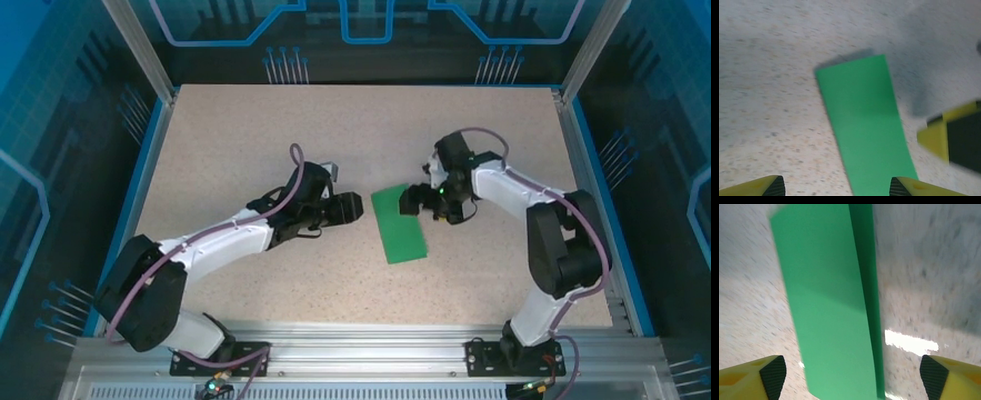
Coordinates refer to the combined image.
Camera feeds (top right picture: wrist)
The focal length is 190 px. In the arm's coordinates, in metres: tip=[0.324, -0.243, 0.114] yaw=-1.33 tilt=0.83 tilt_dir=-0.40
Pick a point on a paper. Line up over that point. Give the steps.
Paper: at (866, 140)
Spot straight below the gripper: (778, 166)
Error right in the picture: about 0.104 m
Error up in the picture: about 0.027 m
Picture right, in the arm's axes = (cos(yaw), sin(yaw)) = (cos(-1.33), sin(-1.33)) = (0.238, -0.971)
Picture up, in the arm's axes = (-sin(yaw), cos(yaw)) = (0.971, 0.238)
Move = error right * picture right + error up * picture up = 0.104 * (0.238, -0.971) + 0.027 * (0.971, 0.238) = (0.051, -0.095) m
Goal = tip + move = (0.324, -0.243) + (0.051, -0.095) = (0.375, -0.338) m
Length of the move = sqrt(0.051^2 + (-0.095)^2) = 0.108 m
Lined up already (within 0.02 m)? 0.108 >= 0.02, so no
